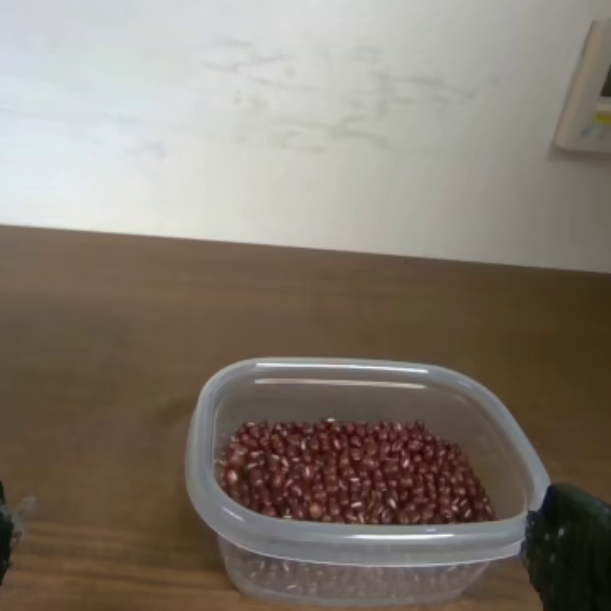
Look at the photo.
Relative to the gripper, is the container at <309, 562> on the right?
a: Yes
b: No
a: Yes
Down or up in the image: which way moves the gripper toward the container at <309, 562>?
a: down
b: up
a: down
